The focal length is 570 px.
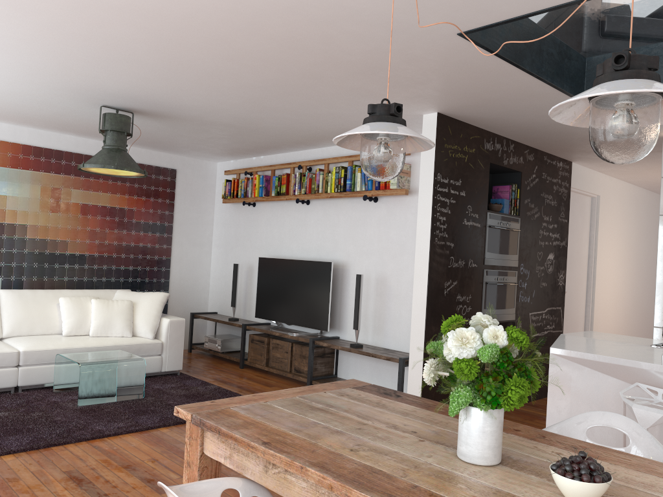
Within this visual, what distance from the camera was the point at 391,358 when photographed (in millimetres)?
4962

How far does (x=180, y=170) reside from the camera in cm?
739

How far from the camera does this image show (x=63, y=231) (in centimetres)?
640

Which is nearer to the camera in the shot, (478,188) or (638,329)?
(478,188)

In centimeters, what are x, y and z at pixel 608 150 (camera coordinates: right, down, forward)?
(71, -25, 147)

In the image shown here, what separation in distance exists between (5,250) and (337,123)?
148 inches

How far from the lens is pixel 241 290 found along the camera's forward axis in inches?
283

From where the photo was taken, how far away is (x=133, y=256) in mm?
6976

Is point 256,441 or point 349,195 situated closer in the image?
point 256,441

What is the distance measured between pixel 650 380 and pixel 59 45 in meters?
3.87

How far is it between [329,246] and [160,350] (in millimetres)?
2007

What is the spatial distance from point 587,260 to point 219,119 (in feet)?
14.9

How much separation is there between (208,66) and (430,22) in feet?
5.16

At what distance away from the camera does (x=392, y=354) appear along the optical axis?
5096 millimetres

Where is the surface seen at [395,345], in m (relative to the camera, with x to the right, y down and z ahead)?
(0.60, 0.91, 5.38)

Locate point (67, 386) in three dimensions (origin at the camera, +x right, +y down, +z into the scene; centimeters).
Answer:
(-230, 121, 501)

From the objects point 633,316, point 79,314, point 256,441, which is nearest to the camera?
point 256,441

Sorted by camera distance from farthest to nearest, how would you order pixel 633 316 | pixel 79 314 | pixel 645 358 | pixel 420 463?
pixel 633 316
pixel 79 314
pixel 645 358
pixel 420 463

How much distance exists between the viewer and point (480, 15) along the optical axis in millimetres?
2721

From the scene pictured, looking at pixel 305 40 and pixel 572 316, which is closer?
pixel 305 40

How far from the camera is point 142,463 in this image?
137 inches

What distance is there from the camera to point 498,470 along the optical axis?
1.65 meters

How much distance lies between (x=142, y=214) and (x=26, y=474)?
4223 mm
